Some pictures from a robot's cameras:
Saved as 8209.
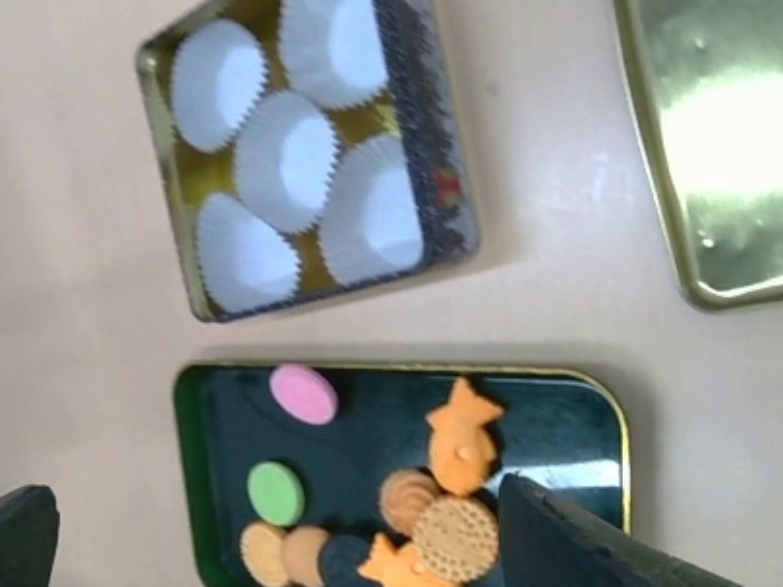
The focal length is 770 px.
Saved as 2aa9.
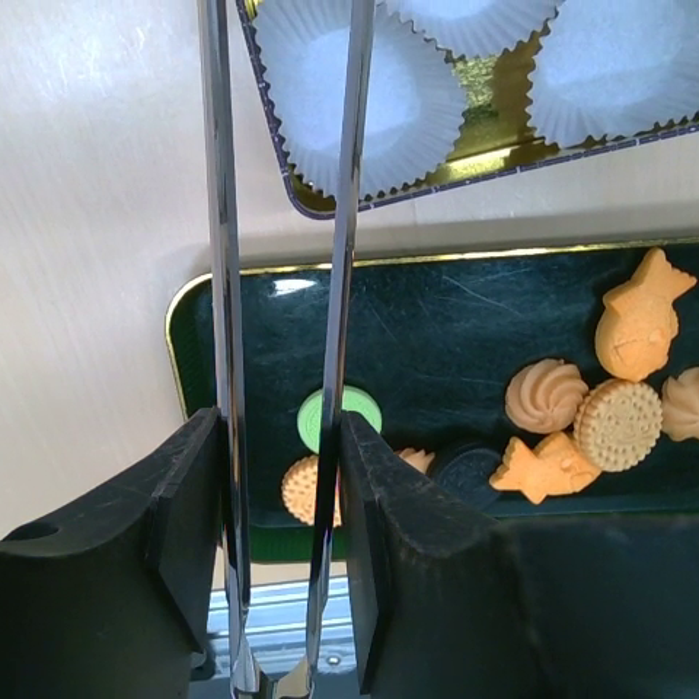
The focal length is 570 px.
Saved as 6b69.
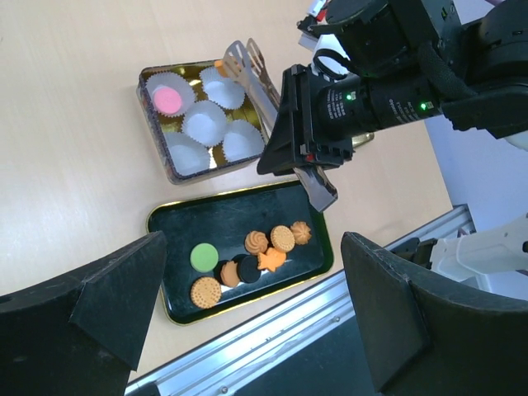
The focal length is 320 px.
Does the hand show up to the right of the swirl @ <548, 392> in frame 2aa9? Nope.
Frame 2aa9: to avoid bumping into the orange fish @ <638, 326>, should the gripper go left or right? Left.
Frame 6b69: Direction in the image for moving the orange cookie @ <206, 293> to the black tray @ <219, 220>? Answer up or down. Up.
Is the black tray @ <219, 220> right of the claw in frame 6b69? Nope.
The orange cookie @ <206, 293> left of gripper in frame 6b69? Yep.
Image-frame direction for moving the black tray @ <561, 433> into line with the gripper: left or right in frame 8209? Left.
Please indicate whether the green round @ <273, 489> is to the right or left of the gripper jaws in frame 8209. Left.
